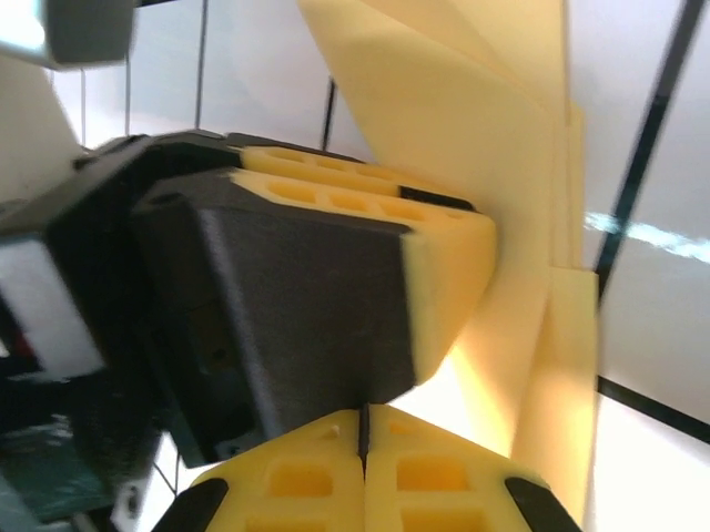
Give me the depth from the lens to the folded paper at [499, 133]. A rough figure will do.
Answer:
Its depth is about 11 centimeters.
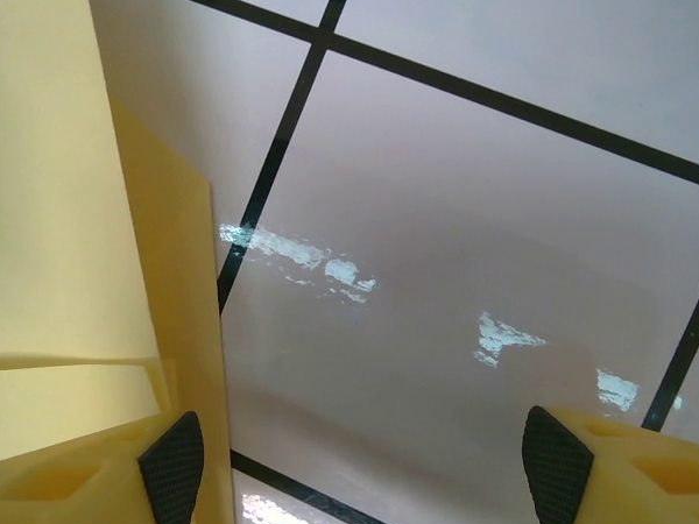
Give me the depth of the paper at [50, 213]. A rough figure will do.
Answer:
Its depth is about 9 centimeters.
